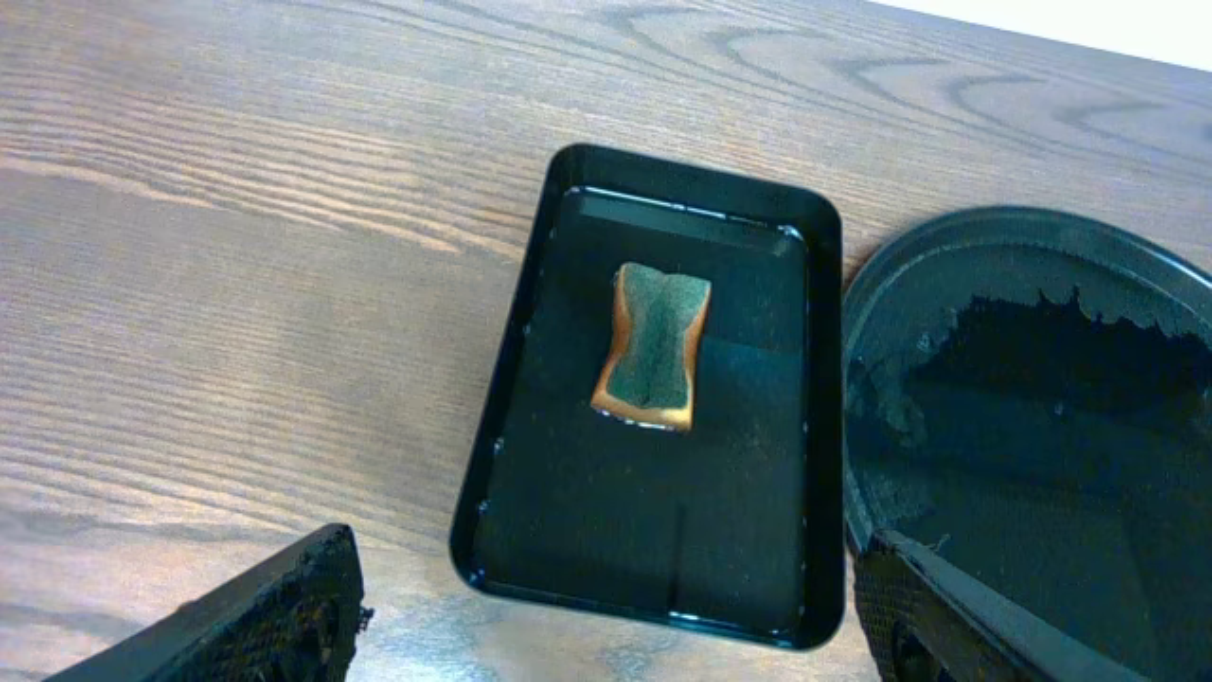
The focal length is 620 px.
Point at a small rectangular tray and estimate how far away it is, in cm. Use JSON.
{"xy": [663, 527], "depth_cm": 32.7}
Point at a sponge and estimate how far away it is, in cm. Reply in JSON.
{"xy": [646, 381], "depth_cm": 33.2}
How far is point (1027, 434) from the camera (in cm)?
37.6
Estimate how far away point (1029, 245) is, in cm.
43.9
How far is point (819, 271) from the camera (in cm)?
39.5
